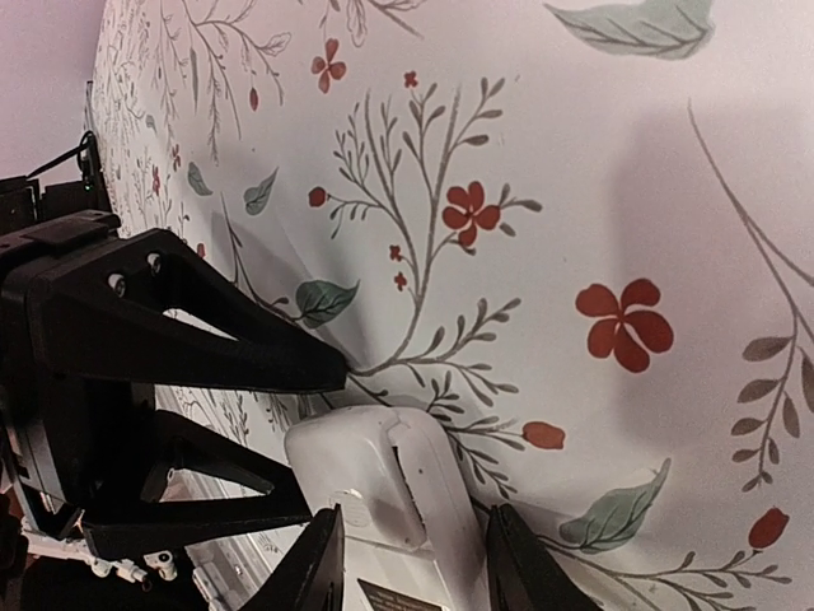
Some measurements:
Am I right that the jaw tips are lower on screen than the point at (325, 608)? no
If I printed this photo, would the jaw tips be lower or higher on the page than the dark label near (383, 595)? higher
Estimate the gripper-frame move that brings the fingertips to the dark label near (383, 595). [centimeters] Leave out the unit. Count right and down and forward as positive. (-0.9, 3.5, -0.1)
